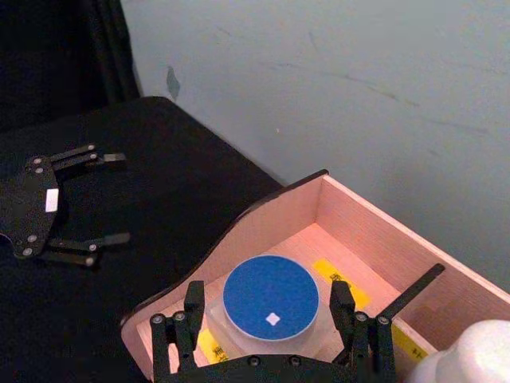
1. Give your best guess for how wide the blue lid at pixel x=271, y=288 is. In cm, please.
5.2 cm, roughly.
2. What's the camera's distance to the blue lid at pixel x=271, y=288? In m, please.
It's 0.170 m away.
